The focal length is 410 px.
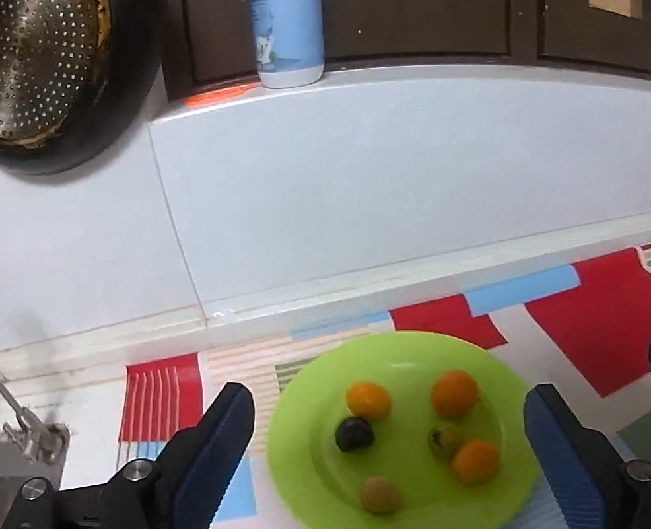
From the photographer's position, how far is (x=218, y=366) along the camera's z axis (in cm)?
38.5

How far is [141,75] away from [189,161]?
8.6 centimetres

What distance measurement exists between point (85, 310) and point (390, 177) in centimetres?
33.7

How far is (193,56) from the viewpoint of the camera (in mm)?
334

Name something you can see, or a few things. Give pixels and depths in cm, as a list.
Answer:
- patterned mat (612, 335): 34.7 cm
- plate (295, 467): 27.7 cm

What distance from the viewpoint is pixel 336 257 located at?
397 millimetres

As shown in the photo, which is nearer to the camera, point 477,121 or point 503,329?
point 477,121

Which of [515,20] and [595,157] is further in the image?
[595,157]

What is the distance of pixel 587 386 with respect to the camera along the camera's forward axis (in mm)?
304

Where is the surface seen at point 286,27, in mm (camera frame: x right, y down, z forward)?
(-38, -189, 285)

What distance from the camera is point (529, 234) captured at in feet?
1.39

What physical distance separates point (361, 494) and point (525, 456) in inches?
4.89

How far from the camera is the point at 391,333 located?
1.245 ft

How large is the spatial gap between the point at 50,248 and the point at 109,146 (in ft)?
0.40

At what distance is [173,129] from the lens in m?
0.30

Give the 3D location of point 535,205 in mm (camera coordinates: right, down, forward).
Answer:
(232, -68, 406)

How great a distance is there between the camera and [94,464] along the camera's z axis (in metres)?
0.31

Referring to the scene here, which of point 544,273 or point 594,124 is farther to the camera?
point 544,273
